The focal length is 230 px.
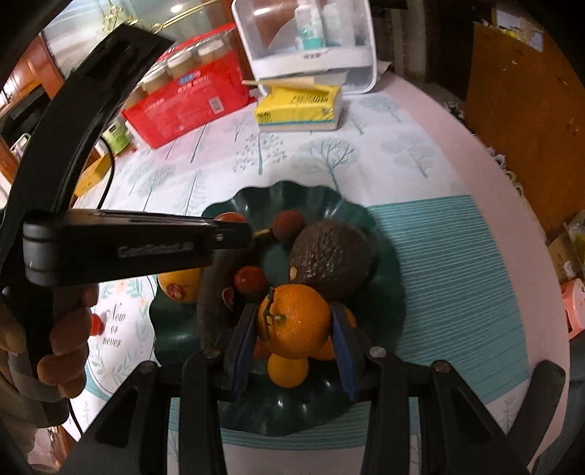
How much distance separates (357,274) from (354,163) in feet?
0.587

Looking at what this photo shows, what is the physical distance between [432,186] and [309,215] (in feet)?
0.512

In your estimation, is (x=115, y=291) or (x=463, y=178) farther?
(x=115, y=291)

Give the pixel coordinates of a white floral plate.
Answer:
(109, 350)

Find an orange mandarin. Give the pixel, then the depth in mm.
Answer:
[292,320], 102 mm

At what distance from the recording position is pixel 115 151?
0.491 metres

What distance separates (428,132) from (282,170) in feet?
0.813

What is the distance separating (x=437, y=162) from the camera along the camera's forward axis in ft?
0.785

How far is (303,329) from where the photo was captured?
0.101m

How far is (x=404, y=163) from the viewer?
24.8 cm

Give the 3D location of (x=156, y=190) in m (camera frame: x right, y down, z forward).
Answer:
(-0.249, -0.111, 0.340)

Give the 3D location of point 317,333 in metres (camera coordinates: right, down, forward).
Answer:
(0.012, 0.040, 0.103)

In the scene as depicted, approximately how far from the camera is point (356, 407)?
0.454 ft

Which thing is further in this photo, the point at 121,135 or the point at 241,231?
the point at 121,135

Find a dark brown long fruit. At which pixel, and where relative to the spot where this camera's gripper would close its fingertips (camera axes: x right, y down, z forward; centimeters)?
(214, 288), offset (-6.6, -0.6, 4.6)

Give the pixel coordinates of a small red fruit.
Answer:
(95, 325)

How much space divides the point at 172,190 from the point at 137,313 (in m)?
0.207

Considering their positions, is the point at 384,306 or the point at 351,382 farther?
the point at 384,306

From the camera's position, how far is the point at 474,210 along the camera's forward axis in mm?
195

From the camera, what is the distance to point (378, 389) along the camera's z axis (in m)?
0.060

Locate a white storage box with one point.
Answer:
[303, 40]

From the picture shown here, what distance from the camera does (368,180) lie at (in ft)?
0.800
